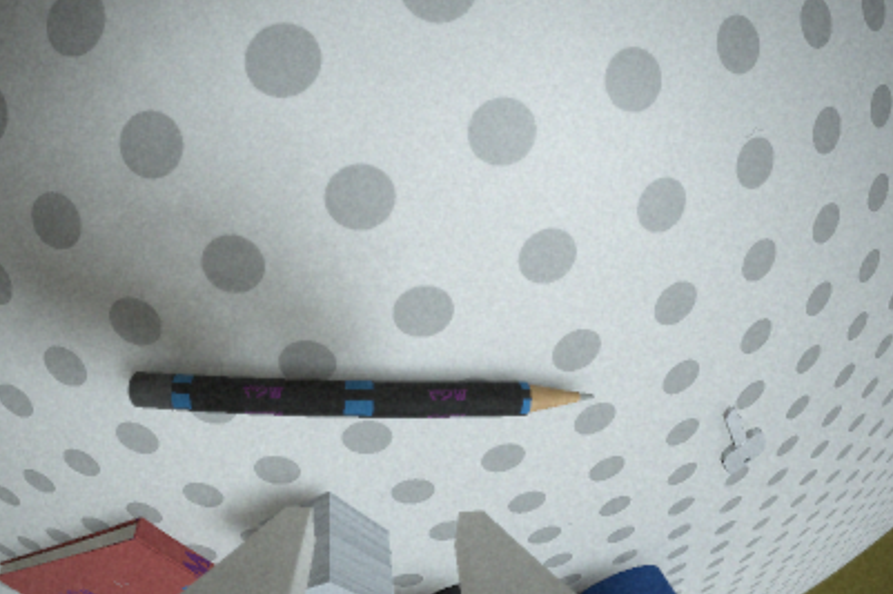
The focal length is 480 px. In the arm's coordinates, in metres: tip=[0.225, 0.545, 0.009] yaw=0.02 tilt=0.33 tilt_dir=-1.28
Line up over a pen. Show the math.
Pen: at (344, 397)
Going straight down, the gripper lands at: (375, 412)
Error right in the picture ≈ -0.009 m
Error up in the picture ≈ 0.004 m
Picture right, in the arm's axes = (cos(yaw), sin(yaw)) = (cos(0.02), sin(0.02)) = (1.000, 0.020)
Picture up, in the arm's axes = (-sin(yaw), cos(yaw)) = (-0.020, 1.000)
Move = error right × picture right + error up × picture up = -0.009 × (1.000, 0.020) + 0.004 × (-0.020, 1.000) = (-0.009, 0.004) m
Goal = tip + move = (0.225, 0.545) + (-0.009, 0.004) = (0.216, 0.549) m
Length of the move = √((-0.009)² + 0.004²) = 0.010 m
Lined up before moving (within 0.02 m)? 0.010 < 0.02, so yes
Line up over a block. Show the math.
Block: at (346, 566)
Going straight down, the gripper lands at: (375, 412)
Error right in the picture ≈ -0.011 m
Error up in the picture ≈ -0.057 m
Picture right, in the arm's axes = (cos(yaw), sin(yaw)) = (cos(0.02), sin(0.02)) = (1.000, 0.020)
Picture up, in the arm's axes = (-sin(yaw), cos(yaw)) = (-0.020, 1.000)
Move = error right × picture right + error up × picture up = -0.011 × (1.000, 0.020) + (-0.057) × (-0.020, 1.000) = (-0.010, -0.057) m
Goal = tip + move = (0.225, 0.545) + (-0.010, -0.057) = (0.215, 0.488) m
Length of the move = √((-0.010)² + (-0.057)²) = 0.058 m
Lined up before moving (within 0.02 m)? 0.058 ≥ 0.02, so no
